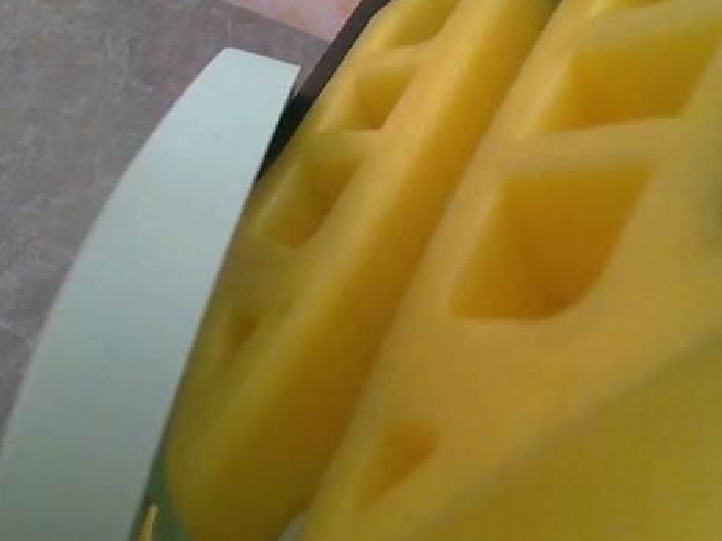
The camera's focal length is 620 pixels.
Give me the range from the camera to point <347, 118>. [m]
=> about 0.066 m
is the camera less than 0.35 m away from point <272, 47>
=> no
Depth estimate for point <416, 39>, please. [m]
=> about 0.070 m
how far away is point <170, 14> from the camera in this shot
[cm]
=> about 67.7 cm
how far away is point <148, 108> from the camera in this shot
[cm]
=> about 54.9 cm
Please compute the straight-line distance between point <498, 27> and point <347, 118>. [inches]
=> about 0.7 in
